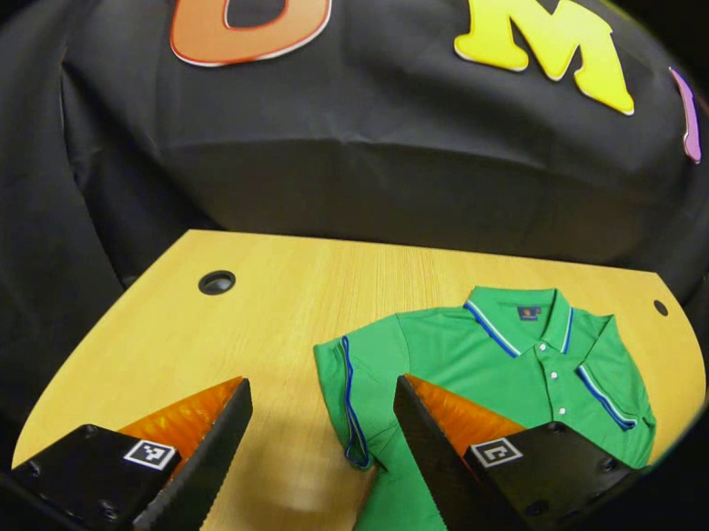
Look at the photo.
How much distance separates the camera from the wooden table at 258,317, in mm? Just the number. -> 318
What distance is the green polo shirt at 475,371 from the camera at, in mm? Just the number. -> 259
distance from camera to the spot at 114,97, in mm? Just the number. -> 276
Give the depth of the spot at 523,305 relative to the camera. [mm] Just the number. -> 349
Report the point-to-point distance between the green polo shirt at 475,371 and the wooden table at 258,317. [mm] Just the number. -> 248
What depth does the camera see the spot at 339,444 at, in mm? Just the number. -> 192
